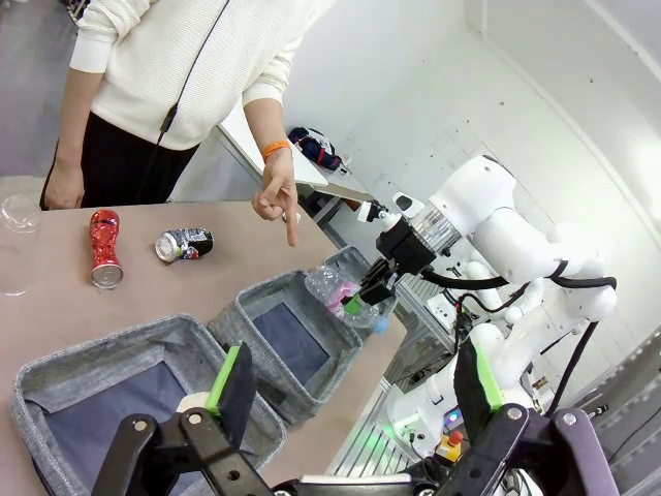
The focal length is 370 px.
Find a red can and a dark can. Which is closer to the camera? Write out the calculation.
Red can: pixel (104, 222), depth ≈ 51.0 cm
Dark can: pixel (178, 243), depth ≈ 62.1 cm
Comparison: 51.0 < 62.1
Answer: red can
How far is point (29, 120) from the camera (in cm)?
129.3
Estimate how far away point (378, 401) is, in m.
1.062
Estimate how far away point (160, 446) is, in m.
0.087
